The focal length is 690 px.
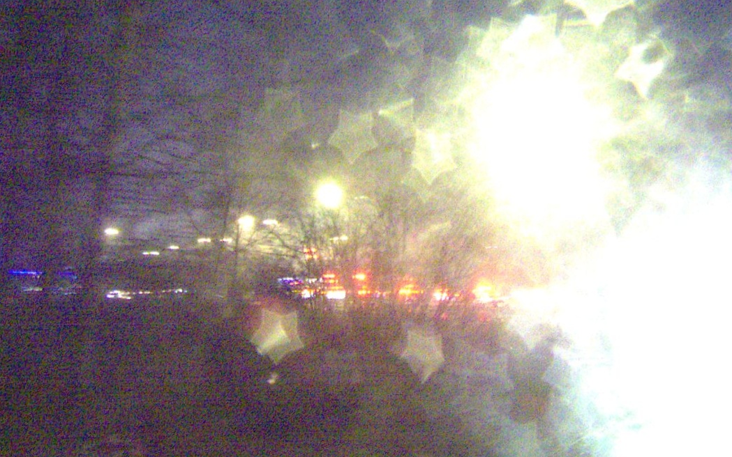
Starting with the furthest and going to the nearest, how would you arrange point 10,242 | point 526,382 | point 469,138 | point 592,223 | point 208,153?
1. point 592,223
2. point 469,138
3. point 208,153
4. point 526,382
5. point 10,242

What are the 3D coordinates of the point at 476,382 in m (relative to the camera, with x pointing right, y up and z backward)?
(1.04, -1.41, -6.52)

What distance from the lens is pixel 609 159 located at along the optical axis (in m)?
7.89

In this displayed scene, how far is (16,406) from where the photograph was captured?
8085 millimetres

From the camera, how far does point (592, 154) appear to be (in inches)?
314

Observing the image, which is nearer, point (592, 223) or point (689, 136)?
point (689, 136)

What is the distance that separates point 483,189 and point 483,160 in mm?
1274

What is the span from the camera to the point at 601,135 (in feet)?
26.0

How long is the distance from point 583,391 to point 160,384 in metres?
4.25

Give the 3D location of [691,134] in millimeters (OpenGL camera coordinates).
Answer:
(3390, 936, -7455)

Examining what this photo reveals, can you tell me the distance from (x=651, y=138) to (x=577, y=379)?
2630 mm

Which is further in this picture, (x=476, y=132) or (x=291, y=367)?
(x=476, y=132)

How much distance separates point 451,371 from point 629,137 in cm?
348

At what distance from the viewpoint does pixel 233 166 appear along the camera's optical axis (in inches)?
324

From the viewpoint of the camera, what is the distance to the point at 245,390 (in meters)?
7.92

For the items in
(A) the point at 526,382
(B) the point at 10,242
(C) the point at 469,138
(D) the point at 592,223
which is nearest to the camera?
(B) the point at 10,242

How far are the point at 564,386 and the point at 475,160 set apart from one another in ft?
19.9

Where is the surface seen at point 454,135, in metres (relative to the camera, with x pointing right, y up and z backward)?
(1.58, 1.59, -12.64)

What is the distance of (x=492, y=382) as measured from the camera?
6.49m

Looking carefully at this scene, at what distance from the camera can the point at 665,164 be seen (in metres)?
7.57

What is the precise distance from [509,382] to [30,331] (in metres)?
4.34

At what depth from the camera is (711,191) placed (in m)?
55.0

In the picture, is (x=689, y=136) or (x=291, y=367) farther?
(x=689, y=136)
